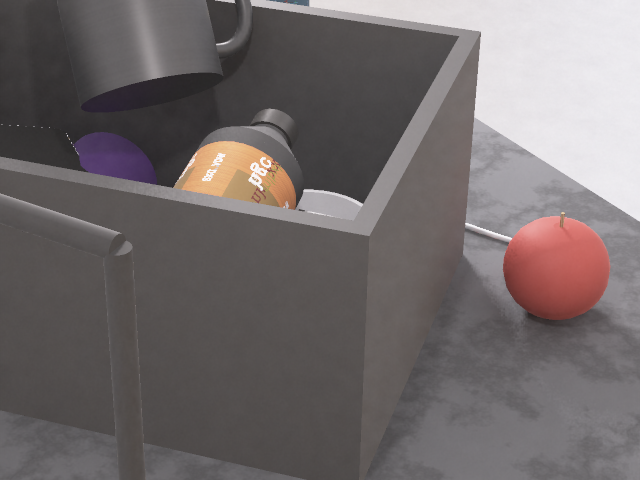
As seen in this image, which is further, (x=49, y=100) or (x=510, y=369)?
(x=49, y=100)

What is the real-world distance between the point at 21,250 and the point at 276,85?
256mm

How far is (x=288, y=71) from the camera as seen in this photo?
3.321ft

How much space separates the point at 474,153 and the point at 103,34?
14.70 inches

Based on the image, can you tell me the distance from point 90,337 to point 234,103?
0.820 feet

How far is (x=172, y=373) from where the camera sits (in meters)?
0.846

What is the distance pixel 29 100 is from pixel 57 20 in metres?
0.073

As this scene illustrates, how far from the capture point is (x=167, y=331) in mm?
831

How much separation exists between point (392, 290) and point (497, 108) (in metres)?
2.204

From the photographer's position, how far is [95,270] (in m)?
0.824

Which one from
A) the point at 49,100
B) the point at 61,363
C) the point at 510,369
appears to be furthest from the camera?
the point at 49,100

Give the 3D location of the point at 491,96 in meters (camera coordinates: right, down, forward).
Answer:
(0.346, -0.290, 3.045)

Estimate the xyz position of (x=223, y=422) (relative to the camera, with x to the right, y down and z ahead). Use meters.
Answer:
(-0.055, 0.103, 0.853)

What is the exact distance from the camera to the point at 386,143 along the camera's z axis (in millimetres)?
1018

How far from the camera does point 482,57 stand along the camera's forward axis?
319.8cm

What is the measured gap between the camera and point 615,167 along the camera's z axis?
280.8cm

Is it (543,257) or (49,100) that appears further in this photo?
(49,100)

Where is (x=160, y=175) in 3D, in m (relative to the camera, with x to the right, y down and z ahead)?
(-0.115, -0.047, 1.089)

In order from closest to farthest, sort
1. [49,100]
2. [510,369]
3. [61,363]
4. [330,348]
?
[330,348] → [61,363] → [510,369] → [49,100]

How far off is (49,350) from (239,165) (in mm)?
152

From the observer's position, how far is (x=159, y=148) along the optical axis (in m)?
1.077

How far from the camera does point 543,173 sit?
1156 mm
